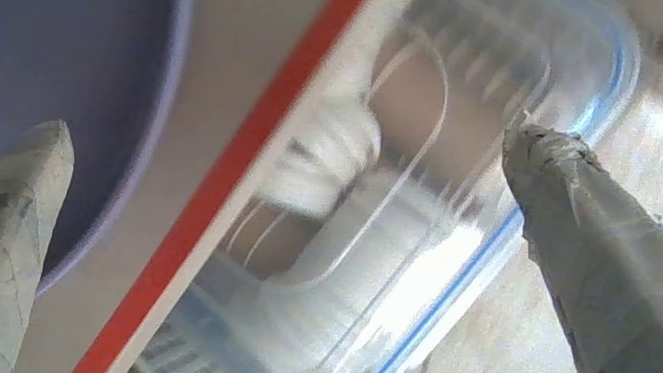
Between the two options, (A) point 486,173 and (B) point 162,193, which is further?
(A) point 486,173

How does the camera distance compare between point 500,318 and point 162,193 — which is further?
point 500,318

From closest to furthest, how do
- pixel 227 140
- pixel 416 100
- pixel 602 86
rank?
pixel 227 140 → pixel 602 86 → pixel 416 100

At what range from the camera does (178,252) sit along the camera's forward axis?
17.2 cm

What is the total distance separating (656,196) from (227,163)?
21.76 inches

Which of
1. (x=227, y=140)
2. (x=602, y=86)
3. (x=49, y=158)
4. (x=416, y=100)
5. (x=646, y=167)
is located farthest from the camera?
(x=646, y=167)

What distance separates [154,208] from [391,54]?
268 millimetres

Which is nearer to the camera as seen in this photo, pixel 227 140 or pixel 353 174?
pixel 227 140

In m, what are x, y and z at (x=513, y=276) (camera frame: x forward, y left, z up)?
(0.645, -0.183, -0.093)

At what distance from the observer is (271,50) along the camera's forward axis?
0.536 feet

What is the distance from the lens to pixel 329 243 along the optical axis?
1.253 ft

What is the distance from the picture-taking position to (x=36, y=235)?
0.335 feet

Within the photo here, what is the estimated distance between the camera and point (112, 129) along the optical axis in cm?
16.6

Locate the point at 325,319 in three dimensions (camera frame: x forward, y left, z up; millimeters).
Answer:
(371, 5, -82)

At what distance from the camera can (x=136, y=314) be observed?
17.6 centimetres

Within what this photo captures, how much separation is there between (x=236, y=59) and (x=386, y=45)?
25.2 cm

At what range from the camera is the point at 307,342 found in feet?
1.225

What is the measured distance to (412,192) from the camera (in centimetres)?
37.2

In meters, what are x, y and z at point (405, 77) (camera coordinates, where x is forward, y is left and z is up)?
(0.388, -0.045, 0.069)

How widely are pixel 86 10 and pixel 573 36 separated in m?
0.253

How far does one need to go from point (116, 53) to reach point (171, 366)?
1.153 feet

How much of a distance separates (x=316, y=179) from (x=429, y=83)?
0.298ft

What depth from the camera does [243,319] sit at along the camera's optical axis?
39.2 centimetres
